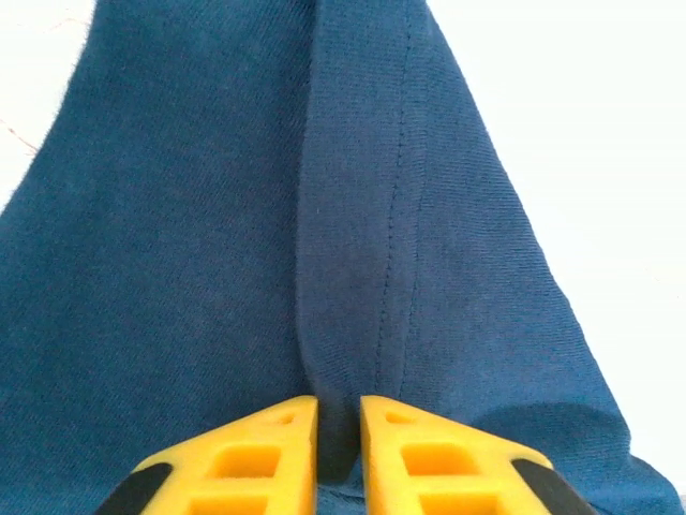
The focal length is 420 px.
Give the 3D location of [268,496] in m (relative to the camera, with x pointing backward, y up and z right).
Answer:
(-0.057, -0.032, -0.009)

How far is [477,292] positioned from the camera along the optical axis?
0.097 metres

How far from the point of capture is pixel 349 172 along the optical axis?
0.086m

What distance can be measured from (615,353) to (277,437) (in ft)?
0.320

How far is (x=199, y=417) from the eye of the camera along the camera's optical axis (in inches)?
3.55

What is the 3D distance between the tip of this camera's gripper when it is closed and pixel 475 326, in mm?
37

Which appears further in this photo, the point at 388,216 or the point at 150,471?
the point at 388,216

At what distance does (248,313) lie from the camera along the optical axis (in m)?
0.089

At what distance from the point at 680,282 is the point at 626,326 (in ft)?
0.068

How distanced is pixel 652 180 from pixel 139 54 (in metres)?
0.127

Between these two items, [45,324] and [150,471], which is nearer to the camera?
[150,471]

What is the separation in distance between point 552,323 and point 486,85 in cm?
5.9

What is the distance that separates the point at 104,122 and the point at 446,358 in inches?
3.44

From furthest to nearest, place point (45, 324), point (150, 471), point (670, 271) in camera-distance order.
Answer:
point (670, 271)
point (45, 324)
point (150, 471)

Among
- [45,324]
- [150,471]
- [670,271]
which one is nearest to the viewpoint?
[150,471]

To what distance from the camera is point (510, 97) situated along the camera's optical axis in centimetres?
9.9

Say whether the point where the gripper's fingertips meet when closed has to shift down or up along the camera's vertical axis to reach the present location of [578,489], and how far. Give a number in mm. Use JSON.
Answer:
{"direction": "down", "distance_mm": 26}

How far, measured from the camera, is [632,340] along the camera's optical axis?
0.380ft

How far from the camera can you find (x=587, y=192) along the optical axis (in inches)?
4.21

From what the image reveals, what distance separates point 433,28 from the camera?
0.085 m

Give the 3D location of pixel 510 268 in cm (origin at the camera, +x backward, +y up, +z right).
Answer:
(-9.8, -0.2, 4.1)

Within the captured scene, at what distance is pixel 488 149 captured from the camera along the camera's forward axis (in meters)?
0.093

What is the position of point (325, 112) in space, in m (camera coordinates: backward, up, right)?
(-0.084, 0.029, -0.002)

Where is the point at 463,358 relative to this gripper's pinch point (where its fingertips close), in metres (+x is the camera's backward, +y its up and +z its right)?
(-0.005, 0.012, 0.029)

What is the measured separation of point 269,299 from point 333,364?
1.9 cm

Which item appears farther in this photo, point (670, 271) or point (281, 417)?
point (670, 271)

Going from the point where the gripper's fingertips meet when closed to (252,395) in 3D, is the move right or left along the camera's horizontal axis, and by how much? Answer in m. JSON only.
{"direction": "left", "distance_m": 0.019}
